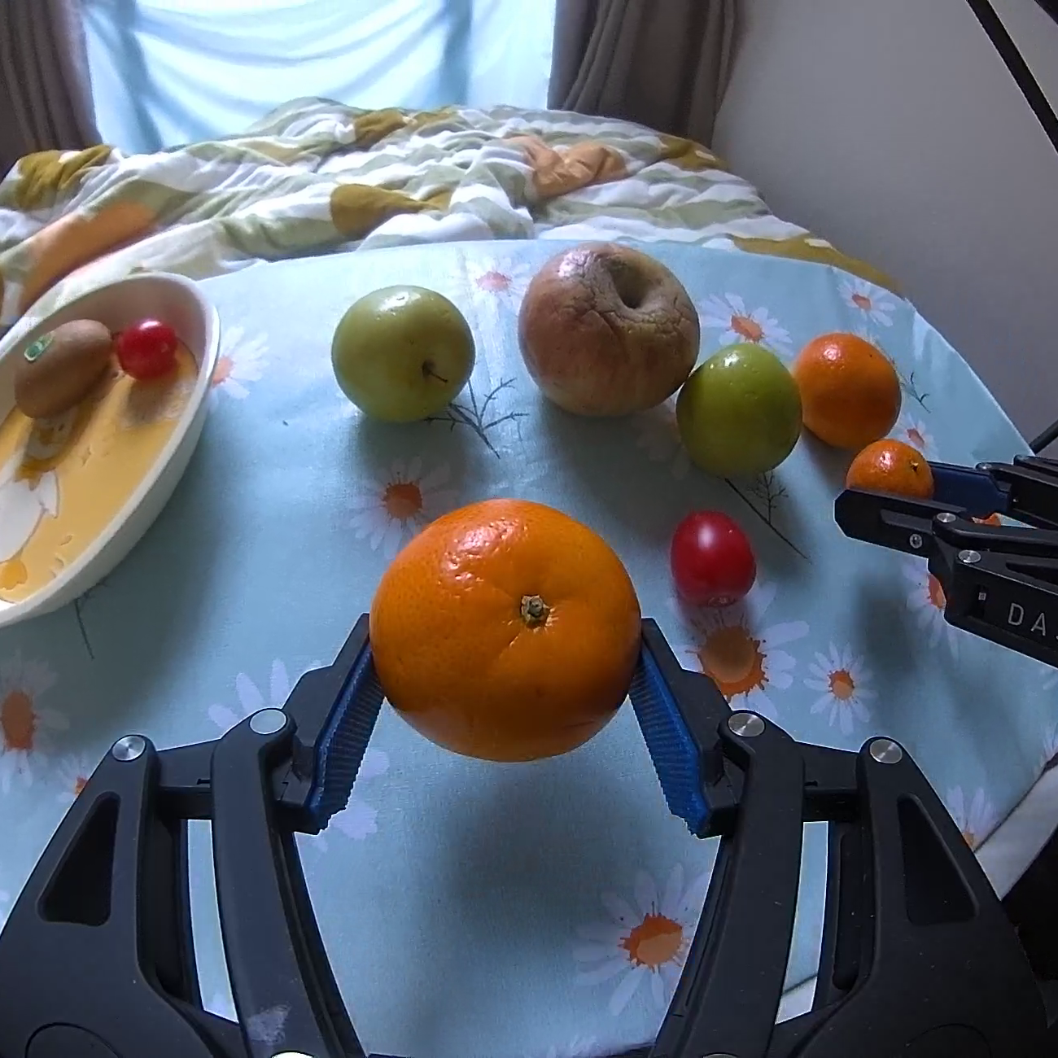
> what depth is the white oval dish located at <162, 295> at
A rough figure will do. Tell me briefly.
Maybe 8 inches.
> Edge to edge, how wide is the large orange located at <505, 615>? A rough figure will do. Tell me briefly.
Close to 2 inches.
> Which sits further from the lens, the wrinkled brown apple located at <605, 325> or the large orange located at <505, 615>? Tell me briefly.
The wrinkled brown apple, I'd say.
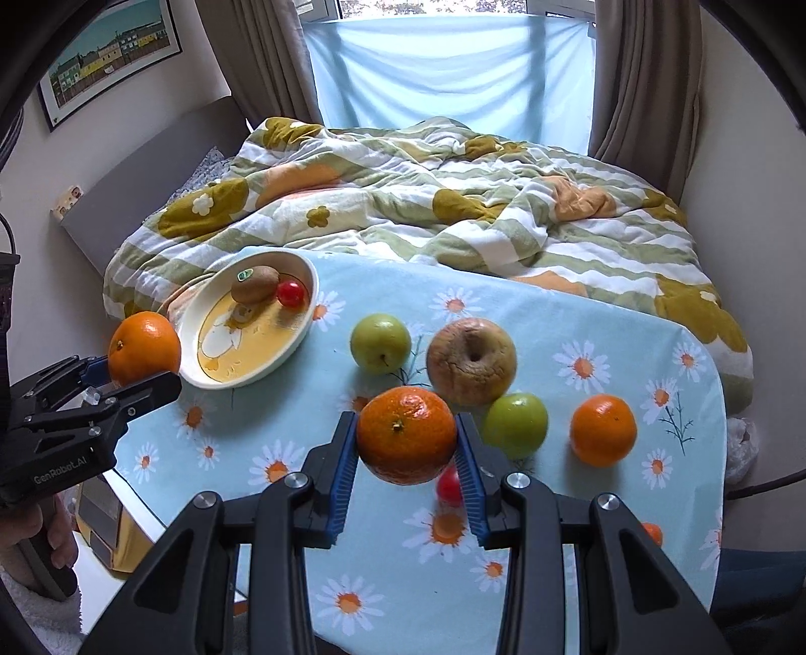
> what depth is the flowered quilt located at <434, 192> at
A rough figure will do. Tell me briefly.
Maybe 27 inches.
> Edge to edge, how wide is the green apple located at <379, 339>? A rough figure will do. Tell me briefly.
Close to 2 inches.
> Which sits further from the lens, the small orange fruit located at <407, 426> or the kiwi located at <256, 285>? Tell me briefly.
The kiwi, I'd say.
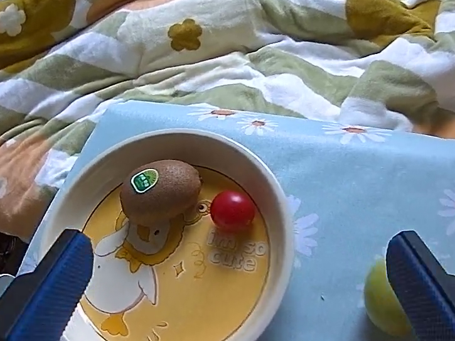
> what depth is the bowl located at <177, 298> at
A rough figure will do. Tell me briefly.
Maybe 10 inches.
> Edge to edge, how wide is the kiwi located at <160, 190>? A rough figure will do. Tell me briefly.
Close to 2 inches.
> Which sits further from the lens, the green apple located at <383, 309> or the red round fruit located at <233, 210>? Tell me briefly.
The red round fruit, I'd say.
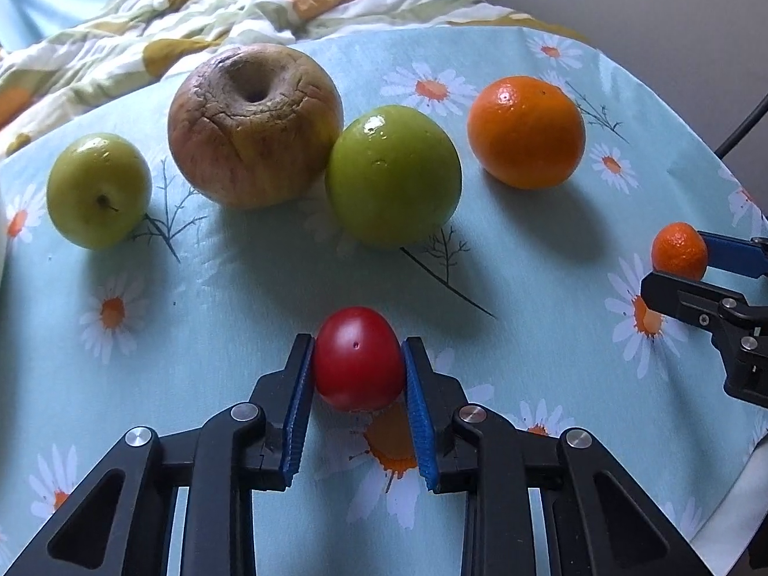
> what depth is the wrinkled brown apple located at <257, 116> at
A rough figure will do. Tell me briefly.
Maybe 4 inches.
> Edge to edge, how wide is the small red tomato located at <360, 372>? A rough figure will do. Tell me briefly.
Close to 1 inch.
